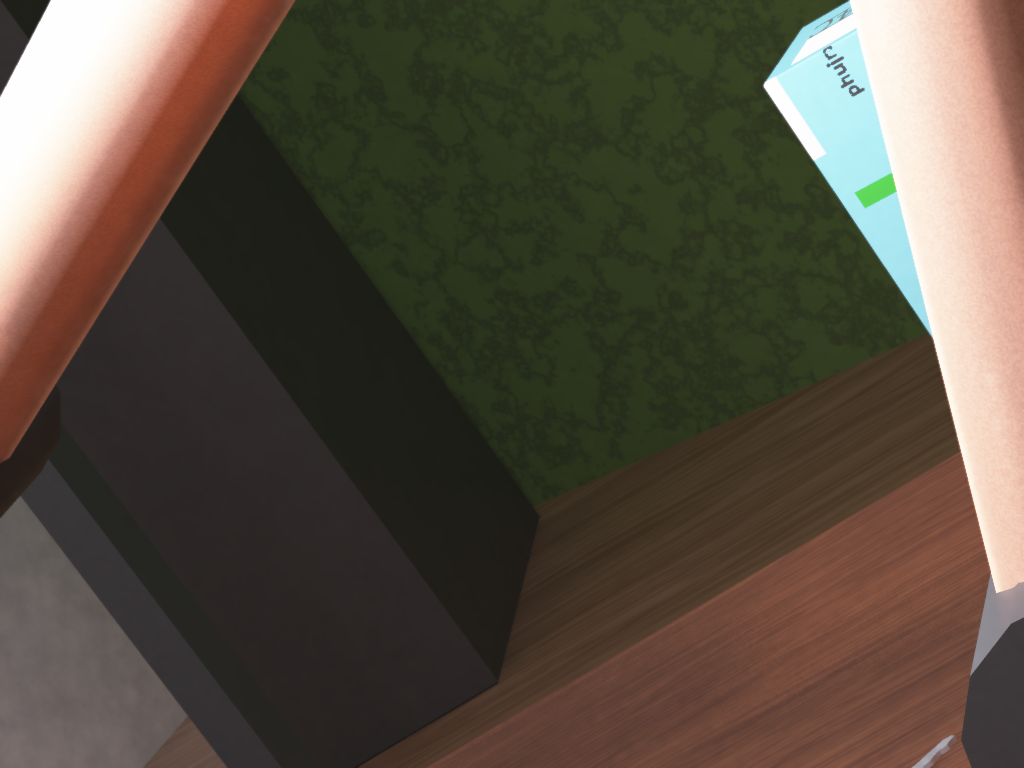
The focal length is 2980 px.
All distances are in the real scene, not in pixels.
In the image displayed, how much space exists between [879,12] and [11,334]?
0.334 m

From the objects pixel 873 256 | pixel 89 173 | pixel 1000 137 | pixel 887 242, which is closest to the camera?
pixel 1000 137

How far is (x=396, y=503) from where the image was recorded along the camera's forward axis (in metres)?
3.861

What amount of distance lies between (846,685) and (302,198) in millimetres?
3108

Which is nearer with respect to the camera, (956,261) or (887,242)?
(956,261)

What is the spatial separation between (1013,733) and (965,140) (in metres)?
0.127

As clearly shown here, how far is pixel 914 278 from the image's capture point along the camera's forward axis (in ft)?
3.637

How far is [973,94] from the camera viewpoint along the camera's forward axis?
578 millimetres

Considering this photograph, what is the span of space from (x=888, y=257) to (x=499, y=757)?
35.4 cm

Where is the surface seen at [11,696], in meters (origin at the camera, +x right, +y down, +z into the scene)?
(-0.741, 0.463, 4.414)

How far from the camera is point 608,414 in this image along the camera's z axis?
4312 mm

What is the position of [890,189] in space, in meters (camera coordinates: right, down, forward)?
(0.139, -0.071, 1.095)

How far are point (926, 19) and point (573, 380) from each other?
3733 millimetres

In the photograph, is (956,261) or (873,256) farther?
(873,256)

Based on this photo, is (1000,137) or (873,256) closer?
(1000,137)

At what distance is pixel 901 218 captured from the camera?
109.9 cm

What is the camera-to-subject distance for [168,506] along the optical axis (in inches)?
149.43

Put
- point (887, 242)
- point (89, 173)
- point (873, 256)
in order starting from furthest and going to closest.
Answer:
1. point (873, 256)
2. point (887, 242)
3. point (89, 173)

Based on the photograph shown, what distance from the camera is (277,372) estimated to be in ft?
12.269

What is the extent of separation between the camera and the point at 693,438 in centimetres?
425.6

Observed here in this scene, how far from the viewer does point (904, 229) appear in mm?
1101

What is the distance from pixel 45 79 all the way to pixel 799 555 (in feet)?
2.108

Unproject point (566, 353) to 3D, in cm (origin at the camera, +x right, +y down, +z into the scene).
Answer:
(7.8, -4.4, 428.9)
